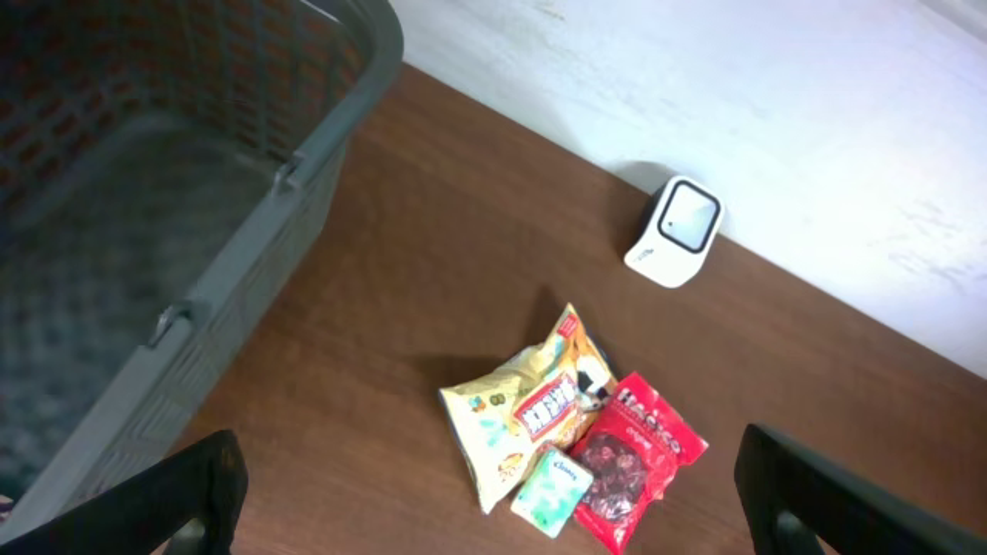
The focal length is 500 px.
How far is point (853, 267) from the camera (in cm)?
74.0
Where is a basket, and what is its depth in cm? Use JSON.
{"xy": [187, 105], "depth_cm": 51.8}
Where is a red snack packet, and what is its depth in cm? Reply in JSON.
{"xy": [639, 441], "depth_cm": 53.8}
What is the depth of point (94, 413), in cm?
21.0
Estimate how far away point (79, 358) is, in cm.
42.9
